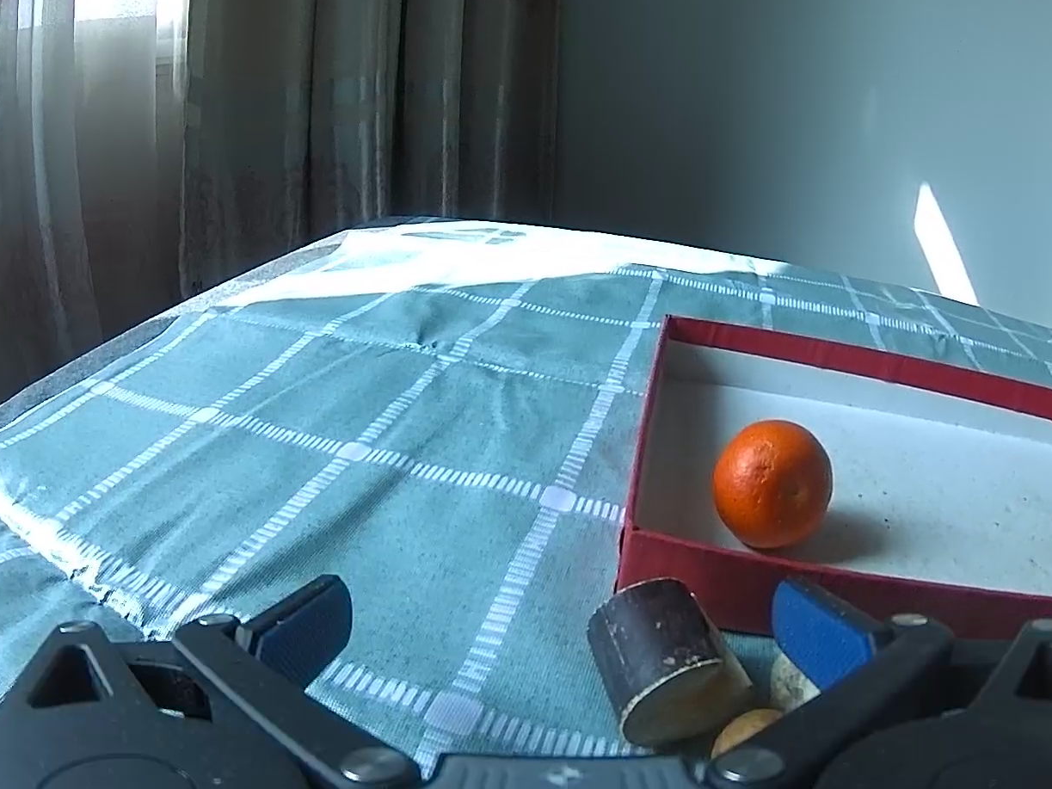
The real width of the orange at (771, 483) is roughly 4.4 cm.
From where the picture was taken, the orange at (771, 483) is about 20.5 cm away.
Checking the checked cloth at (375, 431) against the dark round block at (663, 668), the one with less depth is the dark round block.
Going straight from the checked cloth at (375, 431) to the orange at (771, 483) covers 17.0 cm.
